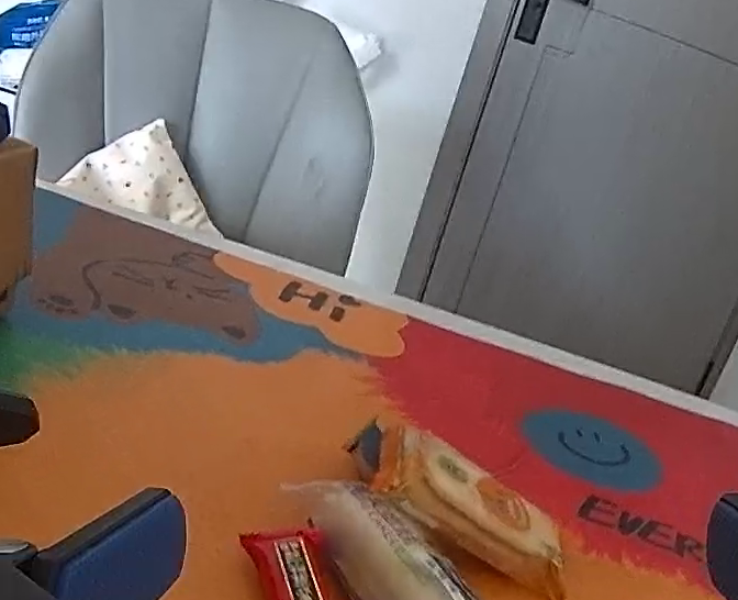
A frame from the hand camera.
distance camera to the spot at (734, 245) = 194.2 centimeters.
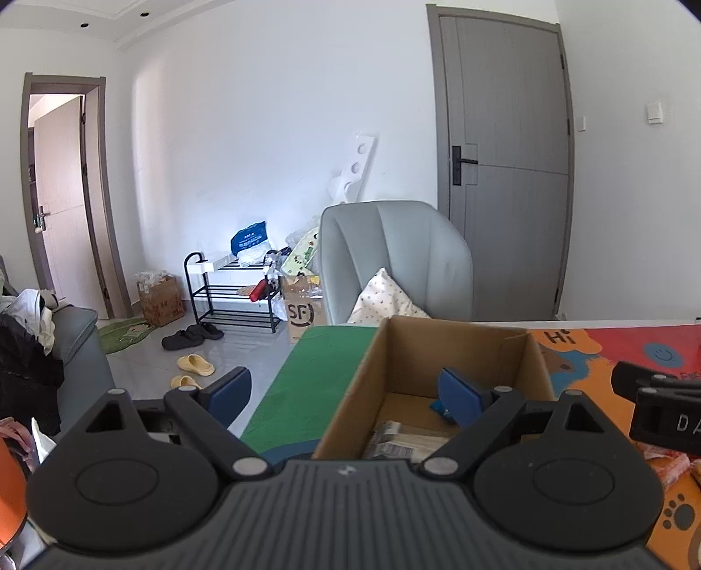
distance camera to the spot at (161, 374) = 166.3 centimeters.
